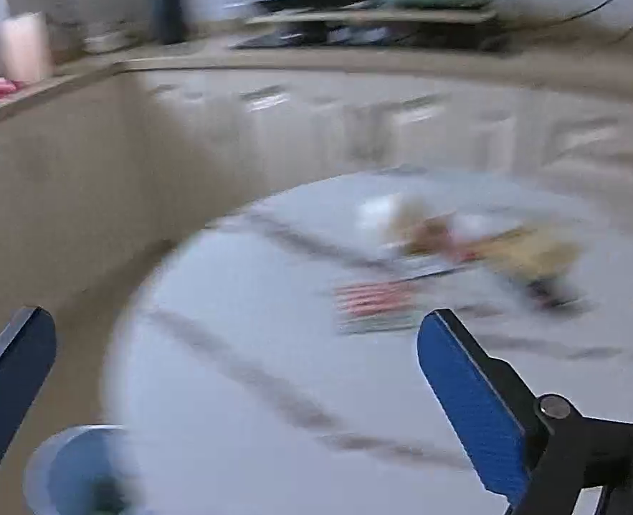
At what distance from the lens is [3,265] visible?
107.0 centimetres

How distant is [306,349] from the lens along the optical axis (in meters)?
0.355

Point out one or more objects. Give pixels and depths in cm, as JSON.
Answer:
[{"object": "yellowish wrapper", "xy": [538, 255], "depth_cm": 41.4}, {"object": "round marble table", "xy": [297, 478], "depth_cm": 26.1}, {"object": "round pale-blue bin", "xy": [86, 485], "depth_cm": 75.9}, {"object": "red-striped wrapper", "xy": [373, 298], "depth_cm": 39.8}]

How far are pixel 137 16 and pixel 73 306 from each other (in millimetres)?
1415

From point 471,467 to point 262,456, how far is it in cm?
13.7

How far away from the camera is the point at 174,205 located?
1517 mm

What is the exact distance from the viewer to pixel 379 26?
98.8cm

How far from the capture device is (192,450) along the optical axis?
10.88 inches

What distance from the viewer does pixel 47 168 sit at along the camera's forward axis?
1.121m

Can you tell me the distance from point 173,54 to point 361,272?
41.94 inches

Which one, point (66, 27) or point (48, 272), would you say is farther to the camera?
point (66, 27)

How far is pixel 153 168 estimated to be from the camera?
1458 mm

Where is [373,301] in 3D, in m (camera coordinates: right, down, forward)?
(0.052, 0.040, 0.397)

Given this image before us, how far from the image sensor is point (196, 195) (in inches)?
56.12

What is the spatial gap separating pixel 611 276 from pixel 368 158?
742mm

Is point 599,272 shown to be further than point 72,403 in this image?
No

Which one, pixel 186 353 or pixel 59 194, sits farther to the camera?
pixel 59 194

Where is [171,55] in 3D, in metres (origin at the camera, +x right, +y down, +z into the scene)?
(-0.423, -0.599, 1.175)
